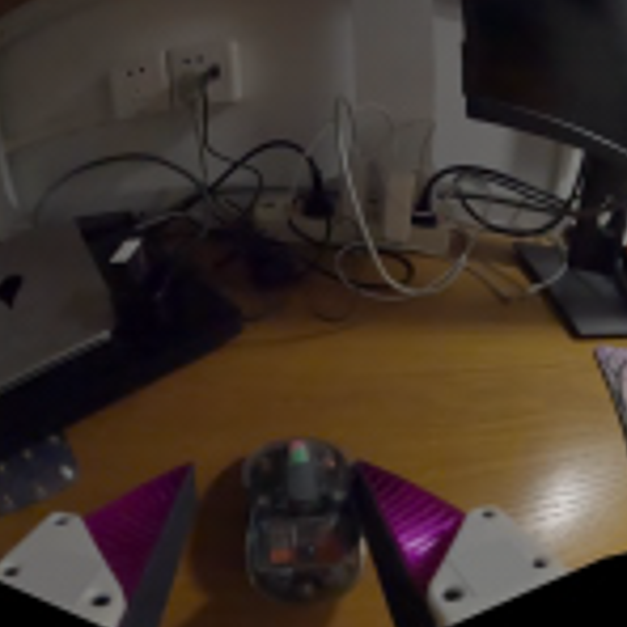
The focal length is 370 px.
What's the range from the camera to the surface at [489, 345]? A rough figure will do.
12 inches
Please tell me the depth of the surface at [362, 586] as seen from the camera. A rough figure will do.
6 inches
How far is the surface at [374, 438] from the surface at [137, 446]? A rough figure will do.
6 inches
